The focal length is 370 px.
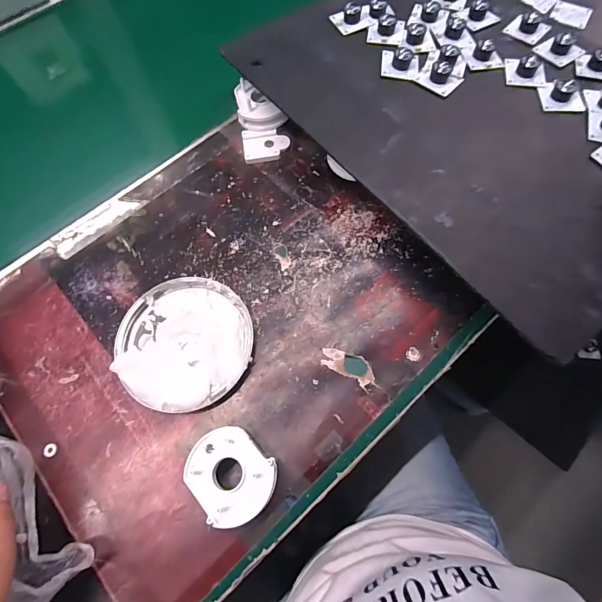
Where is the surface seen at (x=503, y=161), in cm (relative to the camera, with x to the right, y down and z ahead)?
(20.3, -14.0, 36.8)

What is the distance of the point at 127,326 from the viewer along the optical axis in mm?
363

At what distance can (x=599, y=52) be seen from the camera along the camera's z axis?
1.350ft

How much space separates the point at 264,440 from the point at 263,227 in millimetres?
219

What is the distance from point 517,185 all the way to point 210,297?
321 mm

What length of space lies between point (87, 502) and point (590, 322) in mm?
445

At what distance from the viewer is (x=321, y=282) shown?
0.376 meters

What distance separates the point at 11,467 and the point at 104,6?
74.8 centimetres

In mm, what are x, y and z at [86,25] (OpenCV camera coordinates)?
(-381, -489, 652)

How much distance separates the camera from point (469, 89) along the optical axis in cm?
40.6

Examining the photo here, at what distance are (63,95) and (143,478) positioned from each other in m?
0.725

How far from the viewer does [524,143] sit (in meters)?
0.378

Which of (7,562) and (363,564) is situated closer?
(7,562)

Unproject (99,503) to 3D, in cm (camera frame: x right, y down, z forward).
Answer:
(-17.0, 17.1, 31.0)

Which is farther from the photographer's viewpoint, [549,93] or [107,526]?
[549,93]

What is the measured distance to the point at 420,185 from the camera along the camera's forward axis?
0.352 metres

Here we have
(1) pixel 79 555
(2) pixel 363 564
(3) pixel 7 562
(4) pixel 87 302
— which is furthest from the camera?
(4) pixel 87 302

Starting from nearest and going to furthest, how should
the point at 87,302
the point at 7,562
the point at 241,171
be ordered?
the point at 7,562 → the point at 87,302 → the point at 241,171

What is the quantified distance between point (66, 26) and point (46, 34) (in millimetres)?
37

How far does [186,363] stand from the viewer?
1.139 feet

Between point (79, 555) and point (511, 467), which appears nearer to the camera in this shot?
point (79, 555)

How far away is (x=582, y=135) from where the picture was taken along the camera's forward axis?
381 millimetres

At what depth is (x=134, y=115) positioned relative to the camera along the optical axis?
78.5 centimetres
